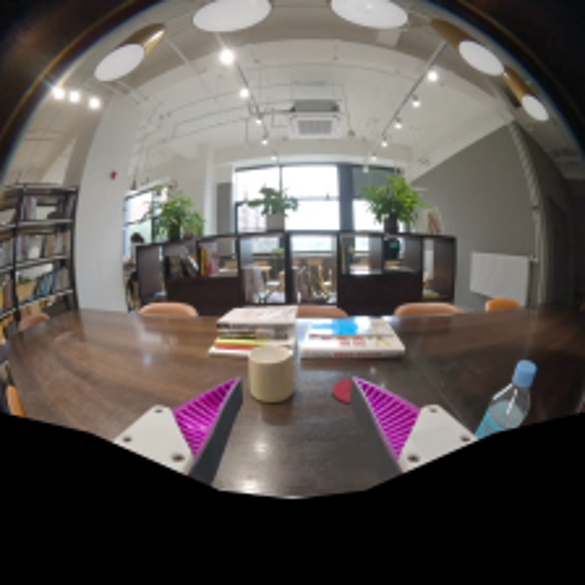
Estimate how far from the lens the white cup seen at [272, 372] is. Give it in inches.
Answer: Around 15.2 inches
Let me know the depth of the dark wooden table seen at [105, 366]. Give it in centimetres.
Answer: Around 45.3 centimetres
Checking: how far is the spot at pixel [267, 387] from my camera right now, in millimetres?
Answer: Around 389 millimetres
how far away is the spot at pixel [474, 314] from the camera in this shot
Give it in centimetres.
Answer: Around 82.7 centimetres
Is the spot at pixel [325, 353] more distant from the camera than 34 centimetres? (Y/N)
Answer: Y
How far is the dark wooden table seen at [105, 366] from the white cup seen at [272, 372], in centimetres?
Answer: Around 51.2 centimetres
